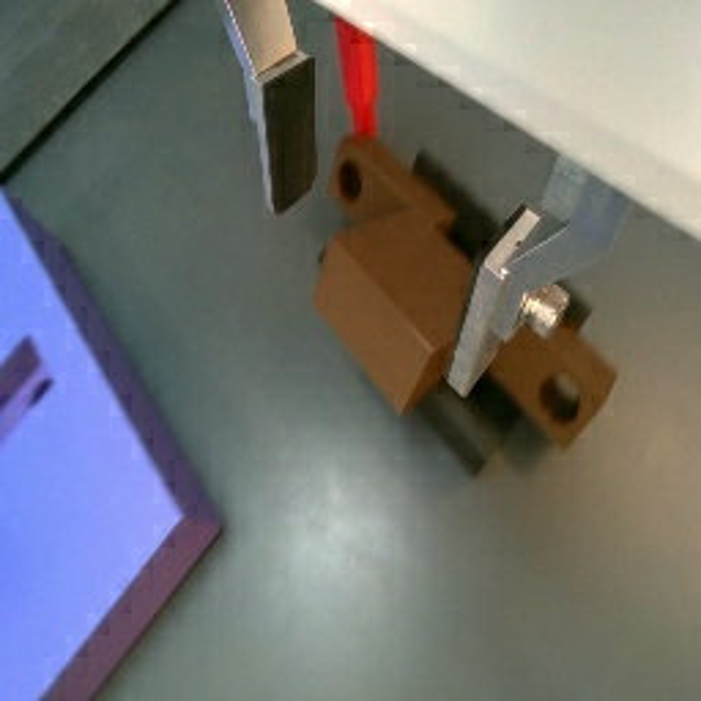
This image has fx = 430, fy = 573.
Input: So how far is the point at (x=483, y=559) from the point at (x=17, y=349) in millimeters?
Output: Roughly 281 mm
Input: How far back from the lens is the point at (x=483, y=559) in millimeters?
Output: Roughly 231 mm
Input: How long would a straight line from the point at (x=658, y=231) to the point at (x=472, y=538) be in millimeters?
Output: Roughly 185 mm
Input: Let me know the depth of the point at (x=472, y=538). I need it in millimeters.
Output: Roughly 235 mm
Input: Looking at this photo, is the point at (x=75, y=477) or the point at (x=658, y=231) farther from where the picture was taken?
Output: The point at (x=658, y=231)
